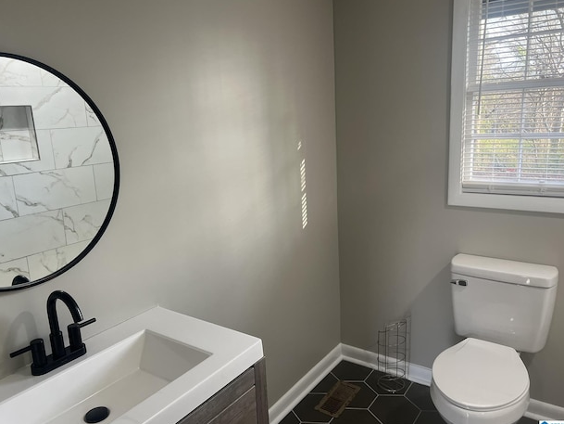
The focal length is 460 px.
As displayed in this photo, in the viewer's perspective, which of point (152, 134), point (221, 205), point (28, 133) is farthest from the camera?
point (221, 205)

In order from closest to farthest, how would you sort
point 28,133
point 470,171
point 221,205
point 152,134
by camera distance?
point 28,133, point 152,134, point 221,205, point 470,171

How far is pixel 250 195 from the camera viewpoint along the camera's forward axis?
2223 millimetres

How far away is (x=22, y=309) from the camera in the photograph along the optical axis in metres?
1.39

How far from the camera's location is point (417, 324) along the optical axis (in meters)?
2.75

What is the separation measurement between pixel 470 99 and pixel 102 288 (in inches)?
77.1

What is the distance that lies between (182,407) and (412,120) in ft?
6.27

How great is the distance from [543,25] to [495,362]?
1540 millimetres

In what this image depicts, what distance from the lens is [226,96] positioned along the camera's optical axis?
2.03 meters

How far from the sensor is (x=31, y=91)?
137 cm

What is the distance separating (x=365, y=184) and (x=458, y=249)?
640mm

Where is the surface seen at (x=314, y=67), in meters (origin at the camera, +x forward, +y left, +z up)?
(2.59, -0.18, 0.81)

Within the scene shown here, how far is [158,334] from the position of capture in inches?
63.1

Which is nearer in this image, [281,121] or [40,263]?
[40,263]

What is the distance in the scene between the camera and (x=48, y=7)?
4.55 feet

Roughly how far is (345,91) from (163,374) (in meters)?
1.88

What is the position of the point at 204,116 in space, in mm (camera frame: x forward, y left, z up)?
(1935, 327, 401)

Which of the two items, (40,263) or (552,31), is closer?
(40,263)

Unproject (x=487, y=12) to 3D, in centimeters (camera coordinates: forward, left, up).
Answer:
(224, -99, 96)

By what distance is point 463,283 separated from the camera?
2345mm

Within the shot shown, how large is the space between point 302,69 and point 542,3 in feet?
3.79

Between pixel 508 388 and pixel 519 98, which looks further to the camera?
pixel 519 98

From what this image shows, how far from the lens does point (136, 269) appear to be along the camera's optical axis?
1730 millimetres
